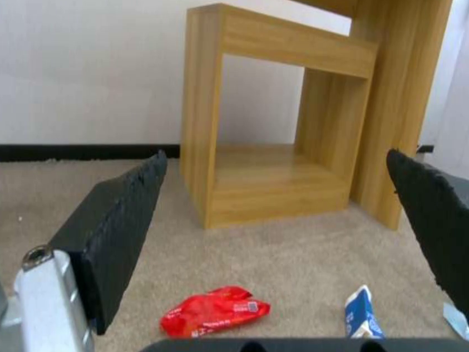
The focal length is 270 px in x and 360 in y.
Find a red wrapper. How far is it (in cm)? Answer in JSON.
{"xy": [223, 308], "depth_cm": 52.2}
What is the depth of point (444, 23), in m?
0.80
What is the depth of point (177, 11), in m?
1.05
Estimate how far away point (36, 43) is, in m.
0.89
